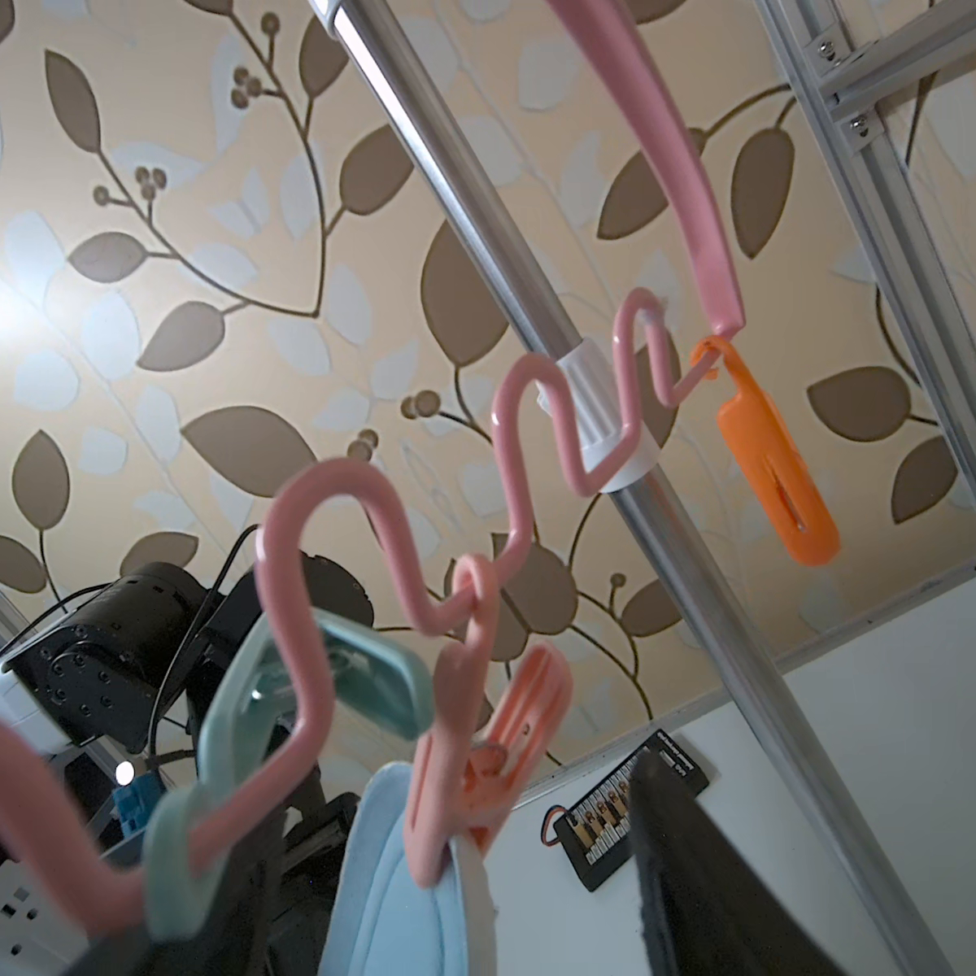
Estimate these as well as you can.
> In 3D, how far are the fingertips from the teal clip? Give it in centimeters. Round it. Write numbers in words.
five centimetres
